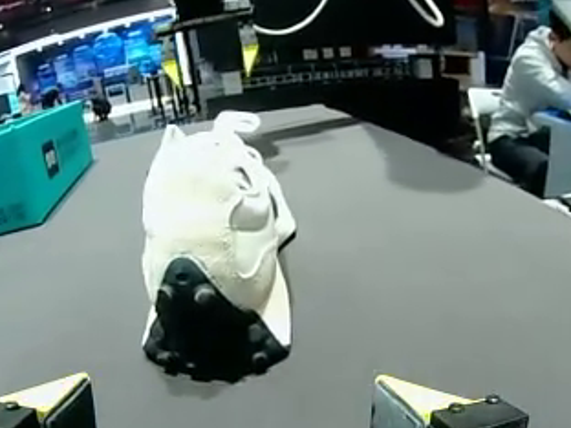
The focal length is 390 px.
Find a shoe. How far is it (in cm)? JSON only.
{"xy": [216, 216], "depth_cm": 18.9}
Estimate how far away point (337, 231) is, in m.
0.356
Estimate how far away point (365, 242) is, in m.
0.332
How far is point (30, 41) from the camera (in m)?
4.442
